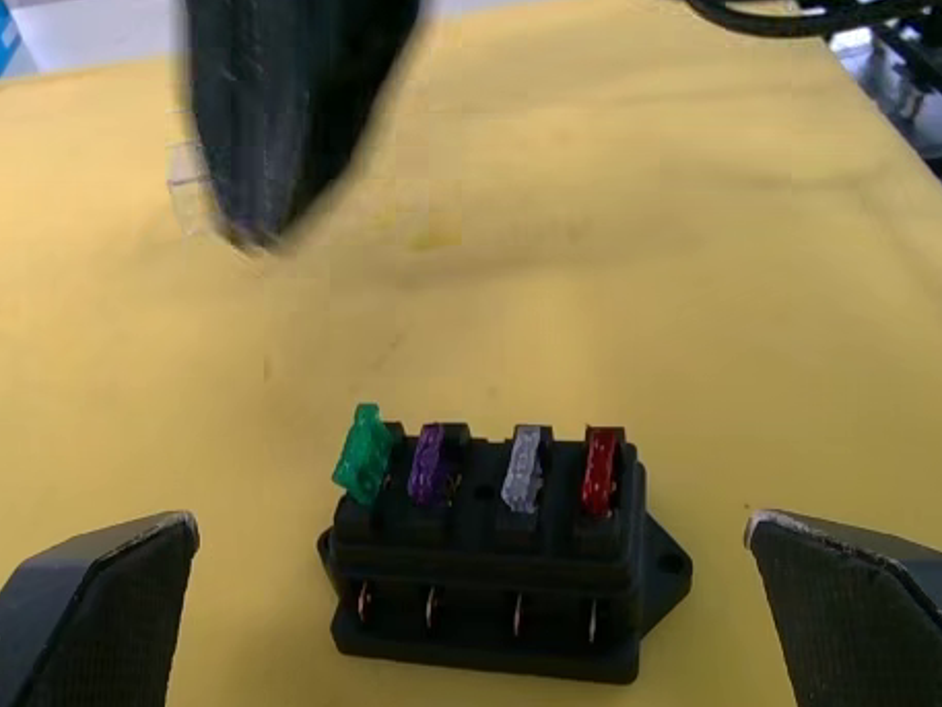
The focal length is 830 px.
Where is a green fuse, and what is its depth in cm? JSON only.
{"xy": [361, 466], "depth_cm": 16.0}
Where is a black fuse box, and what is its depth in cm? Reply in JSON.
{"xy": [462, 580], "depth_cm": 15.5}
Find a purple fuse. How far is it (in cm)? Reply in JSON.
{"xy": [429, 475], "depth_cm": 15.7}
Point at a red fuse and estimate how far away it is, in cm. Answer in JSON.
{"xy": [604, 444], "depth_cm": 15.4}
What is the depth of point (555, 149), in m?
0.32
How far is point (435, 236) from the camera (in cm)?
29.0
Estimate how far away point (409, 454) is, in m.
0.17
